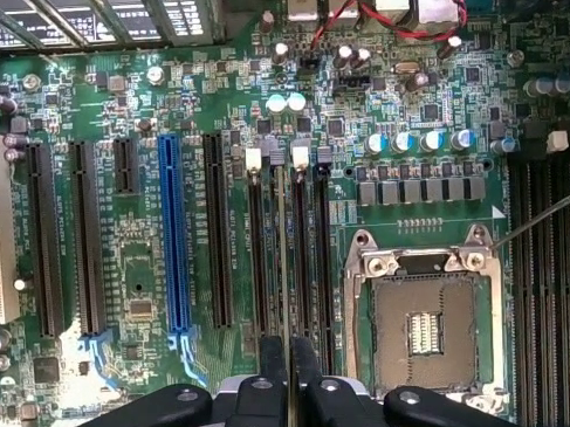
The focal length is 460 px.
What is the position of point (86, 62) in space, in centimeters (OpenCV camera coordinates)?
(-9.4, -7.2, 21.2)

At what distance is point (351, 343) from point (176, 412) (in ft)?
0.47

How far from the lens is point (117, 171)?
8.14 inches

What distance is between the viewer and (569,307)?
0.23m

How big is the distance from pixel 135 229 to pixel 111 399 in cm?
8.4

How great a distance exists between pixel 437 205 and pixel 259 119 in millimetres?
95

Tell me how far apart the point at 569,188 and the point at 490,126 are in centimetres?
4.8

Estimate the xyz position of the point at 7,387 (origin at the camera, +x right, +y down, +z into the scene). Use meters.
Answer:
(-0.135, 0.085, 0.211)

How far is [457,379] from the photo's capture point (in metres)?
0.23

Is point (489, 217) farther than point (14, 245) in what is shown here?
Yes

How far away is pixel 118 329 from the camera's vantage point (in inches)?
8.50

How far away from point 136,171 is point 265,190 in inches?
2.40

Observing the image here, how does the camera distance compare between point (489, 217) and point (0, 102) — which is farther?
point (489, 217)

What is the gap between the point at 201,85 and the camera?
0.714ft

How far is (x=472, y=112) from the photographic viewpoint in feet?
0.75

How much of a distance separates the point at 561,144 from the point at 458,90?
0.167 ft

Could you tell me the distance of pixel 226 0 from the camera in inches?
8.15

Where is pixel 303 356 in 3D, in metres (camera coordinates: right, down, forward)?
(0.005, 0.043, 0.137)

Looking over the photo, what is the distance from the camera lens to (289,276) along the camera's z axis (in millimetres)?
220

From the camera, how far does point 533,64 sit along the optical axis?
232 millimetres

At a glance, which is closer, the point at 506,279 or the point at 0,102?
the point at 0,102
